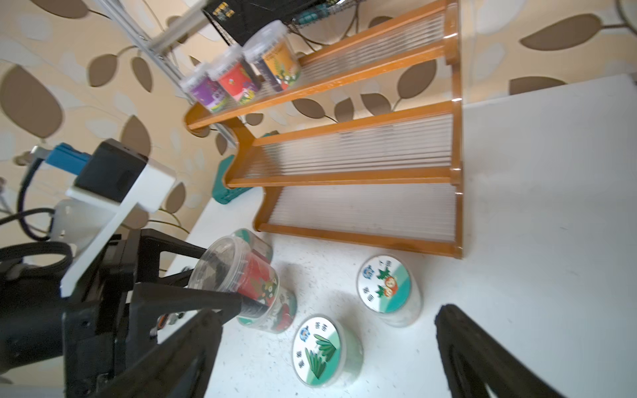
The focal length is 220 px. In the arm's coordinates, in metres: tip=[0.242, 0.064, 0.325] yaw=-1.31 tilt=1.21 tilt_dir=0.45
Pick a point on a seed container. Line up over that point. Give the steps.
Seed container: at (238, 272)
Spot straight below the gripper: (424, 373)
Gap right in the image ≈ -0.109 m
Gap up in the image ≈ 0.055 m
Image right, in the arm's axes = (cos(yaw), sin(yaw)) = (cos(-1.31), sin(-1.31)) = (0.258, -0.966)
Image up, in the arm's axes = (-sin(yaw), cos(yaw)) = (0.966, 0.258)
Move = gap right × image right + gap up × image up = -0.109 × (0.258, -0.966) + 0.055 × (0.966, 0.258) = (0.025, 0.119) m
Target = tip + move = (0.242, 0.064) + (0.025, 0.119) = (0.267, 0.183) m
Distance to move = √(0.025² + 0.119²) = 0.122 m
Lined up before moving (within 0.02 m)? 0.122 ≥ 0.02, so no
